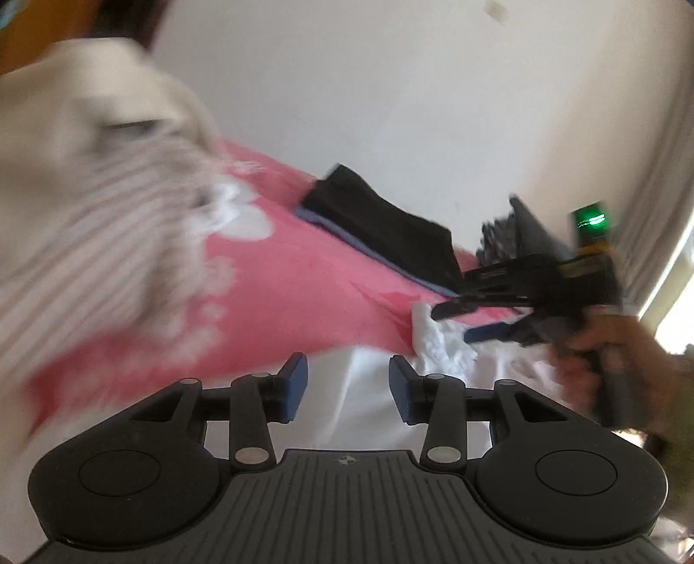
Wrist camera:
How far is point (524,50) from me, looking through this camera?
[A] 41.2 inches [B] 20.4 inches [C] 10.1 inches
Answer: [A] 41.2 inches
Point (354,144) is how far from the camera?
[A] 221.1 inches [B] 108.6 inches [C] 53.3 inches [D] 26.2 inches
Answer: [C] 53.3 inches
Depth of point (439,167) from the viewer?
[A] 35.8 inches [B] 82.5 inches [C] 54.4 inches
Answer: [C] 54.4 inches
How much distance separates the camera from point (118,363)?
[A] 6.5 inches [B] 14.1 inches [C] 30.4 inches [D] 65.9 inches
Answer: [A] 6.5 inches
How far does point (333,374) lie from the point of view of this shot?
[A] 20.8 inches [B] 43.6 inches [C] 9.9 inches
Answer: [C] 9.9 inches
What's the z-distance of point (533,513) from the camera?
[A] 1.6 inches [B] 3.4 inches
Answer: [A] 1.6 inches
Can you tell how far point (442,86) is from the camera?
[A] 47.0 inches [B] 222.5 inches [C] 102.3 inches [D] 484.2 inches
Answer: [A] 47.0 inches
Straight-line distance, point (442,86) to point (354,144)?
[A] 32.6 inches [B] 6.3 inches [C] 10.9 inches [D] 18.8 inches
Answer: [D] 18.8 inches
